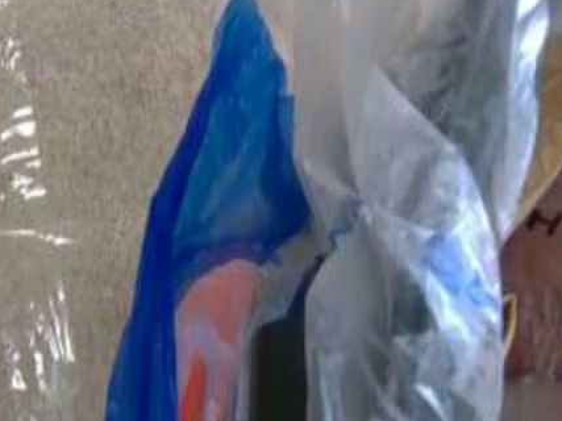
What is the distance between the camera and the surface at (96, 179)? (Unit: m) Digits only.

0.440

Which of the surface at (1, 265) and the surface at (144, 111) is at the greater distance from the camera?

surface at (144, 111)

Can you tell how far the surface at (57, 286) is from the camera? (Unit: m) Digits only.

0.410

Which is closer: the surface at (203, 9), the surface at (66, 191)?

surface at (66, 191)

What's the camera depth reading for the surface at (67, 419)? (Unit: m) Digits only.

0.393

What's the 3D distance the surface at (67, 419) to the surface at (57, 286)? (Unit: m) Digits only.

0.064

